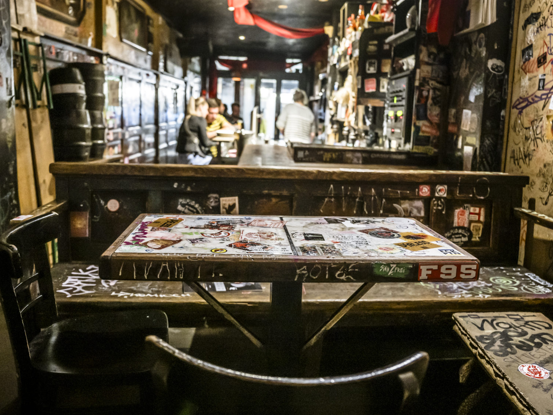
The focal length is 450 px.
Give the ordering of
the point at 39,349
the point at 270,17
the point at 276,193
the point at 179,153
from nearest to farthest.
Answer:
1. the point at 39,349
2. the point at 276,193
3. the point at 179,153
4. the point at 270,17

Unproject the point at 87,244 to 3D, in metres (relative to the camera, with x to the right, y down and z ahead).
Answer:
(-1.14, 0.22, 2.73)

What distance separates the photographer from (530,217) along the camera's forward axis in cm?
265

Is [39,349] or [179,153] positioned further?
[179,153]

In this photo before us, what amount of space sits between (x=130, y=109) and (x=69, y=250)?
528 centimetres

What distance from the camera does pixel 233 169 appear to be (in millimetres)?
2669

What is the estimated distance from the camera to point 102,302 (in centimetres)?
216

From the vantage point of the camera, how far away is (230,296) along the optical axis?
2.20 m

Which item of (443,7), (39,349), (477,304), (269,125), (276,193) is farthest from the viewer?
(269,125)

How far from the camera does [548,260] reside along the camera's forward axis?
2824 mm

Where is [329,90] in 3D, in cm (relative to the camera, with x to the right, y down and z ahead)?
(100, -220, 839)

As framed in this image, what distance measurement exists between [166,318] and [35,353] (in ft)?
1.59

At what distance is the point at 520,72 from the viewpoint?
316 centimetres

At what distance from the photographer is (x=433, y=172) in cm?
277

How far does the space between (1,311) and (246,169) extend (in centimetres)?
192

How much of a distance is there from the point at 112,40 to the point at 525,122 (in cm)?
548

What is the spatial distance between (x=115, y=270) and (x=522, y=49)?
3.10 m

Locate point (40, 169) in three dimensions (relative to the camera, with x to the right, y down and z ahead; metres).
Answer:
(-2.03, -0.33, 3.89)

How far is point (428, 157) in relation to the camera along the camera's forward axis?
4033mm

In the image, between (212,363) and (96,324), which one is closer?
(96,324)

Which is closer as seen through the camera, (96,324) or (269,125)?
(96,324)

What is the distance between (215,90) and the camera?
15.1 metres

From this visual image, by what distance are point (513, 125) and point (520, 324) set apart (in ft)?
5.85
